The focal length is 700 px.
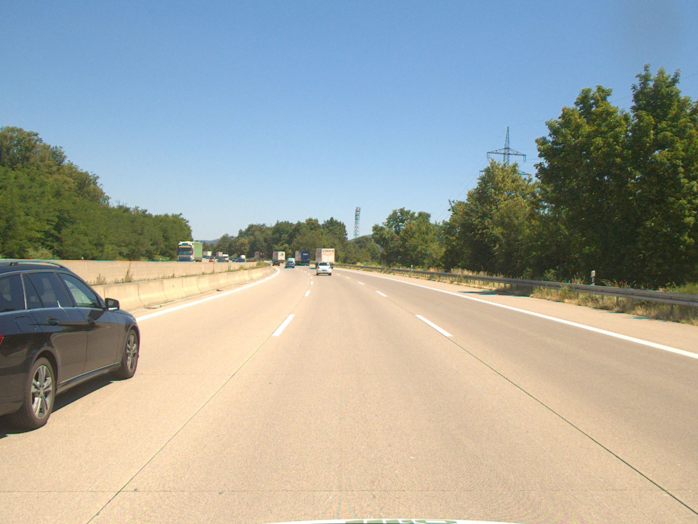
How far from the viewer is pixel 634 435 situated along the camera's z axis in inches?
250

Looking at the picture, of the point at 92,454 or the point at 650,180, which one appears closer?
the point at 92,454

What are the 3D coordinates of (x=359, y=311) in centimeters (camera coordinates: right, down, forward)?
(33, 150, 2254)

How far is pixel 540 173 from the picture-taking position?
123 ft

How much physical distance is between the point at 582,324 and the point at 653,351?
17.5 ft

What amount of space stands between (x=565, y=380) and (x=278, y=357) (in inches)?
180

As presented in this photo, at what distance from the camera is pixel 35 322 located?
20.8ft

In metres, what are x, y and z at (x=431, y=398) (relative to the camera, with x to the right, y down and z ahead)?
(0.95, 1.50, 8.13)

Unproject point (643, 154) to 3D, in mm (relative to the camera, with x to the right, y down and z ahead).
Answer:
(13893, -4828, 32881)

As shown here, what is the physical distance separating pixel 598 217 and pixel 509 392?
105 ft

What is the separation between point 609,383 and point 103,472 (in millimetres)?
6518

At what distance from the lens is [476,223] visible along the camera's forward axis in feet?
202

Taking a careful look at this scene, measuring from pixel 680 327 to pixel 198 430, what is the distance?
46.3 feet

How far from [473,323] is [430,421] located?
454 inches

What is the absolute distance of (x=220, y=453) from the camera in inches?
227

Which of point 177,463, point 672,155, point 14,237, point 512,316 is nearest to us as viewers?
point 177,463

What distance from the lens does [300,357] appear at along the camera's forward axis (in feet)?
37.7

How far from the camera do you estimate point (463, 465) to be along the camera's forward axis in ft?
17.7

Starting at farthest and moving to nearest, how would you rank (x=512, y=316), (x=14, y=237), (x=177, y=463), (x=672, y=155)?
(x=14, y=237), (x=672, y=155), (x=512, y=316), (x=177, y=463)

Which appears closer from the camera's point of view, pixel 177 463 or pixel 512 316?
pixel 177 463

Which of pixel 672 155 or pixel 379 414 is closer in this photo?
pixel 379 414

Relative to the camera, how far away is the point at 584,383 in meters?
9.05

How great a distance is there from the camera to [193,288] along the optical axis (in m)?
32.9
